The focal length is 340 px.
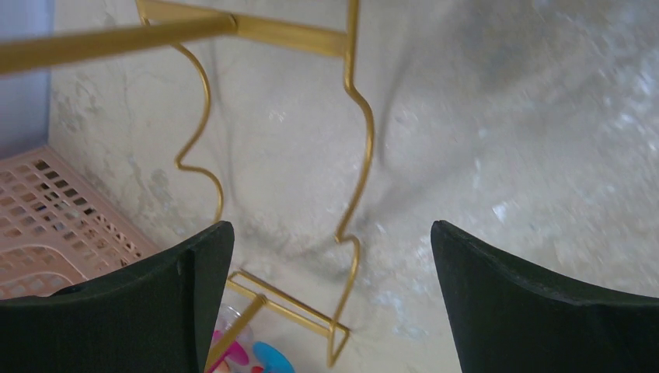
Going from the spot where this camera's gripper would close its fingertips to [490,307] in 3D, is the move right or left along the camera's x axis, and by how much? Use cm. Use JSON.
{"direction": "right", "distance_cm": 4.5}

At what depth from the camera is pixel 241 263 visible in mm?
393

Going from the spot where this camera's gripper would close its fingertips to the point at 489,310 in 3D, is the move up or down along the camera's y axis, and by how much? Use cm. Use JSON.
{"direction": "down", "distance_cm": 1.8}

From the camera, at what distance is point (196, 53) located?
267mm

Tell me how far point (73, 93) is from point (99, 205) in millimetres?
172

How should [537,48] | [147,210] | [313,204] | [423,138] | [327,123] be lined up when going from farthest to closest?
[147,210], [313,204], [327,123], [423,138], [537,48]

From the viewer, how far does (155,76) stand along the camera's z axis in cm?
30.5

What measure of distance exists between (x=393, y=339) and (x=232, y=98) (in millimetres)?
259

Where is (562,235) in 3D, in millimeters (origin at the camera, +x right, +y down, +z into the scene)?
(131, 25, 193)

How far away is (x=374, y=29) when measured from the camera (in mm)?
190

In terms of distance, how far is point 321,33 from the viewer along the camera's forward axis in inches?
6.18

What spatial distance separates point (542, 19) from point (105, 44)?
0.184 m

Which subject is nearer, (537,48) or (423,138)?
(537,48)

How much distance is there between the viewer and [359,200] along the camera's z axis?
256 millimetres

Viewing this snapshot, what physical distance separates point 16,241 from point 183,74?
350 mm

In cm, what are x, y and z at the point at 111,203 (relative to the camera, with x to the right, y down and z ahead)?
(-33.5, 1.7, 49.9)

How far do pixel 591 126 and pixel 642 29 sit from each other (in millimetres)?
42

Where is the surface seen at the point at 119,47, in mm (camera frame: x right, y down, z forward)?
(-86, -57, 132)

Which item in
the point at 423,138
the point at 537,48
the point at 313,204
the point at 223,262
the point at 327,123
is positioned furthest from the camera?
the point at 313,204

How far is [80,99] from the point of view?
0.396 m

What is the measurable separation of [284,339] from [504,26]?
0.411 meters

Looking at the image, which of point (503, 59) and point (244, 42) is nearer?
point (503, 59)

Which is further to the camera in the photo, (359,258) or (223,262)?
(359,258)

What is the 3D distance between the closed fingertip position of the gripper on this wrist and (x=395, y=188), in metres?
0.097

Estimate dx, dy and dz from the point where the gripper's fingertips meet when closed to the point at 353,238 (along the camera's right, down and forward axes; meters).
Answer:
(0.016, 0.023, 0.129)

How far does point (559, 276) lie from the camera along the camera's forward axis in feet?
0.280

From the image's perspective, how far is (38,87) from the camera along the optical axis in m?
0.435
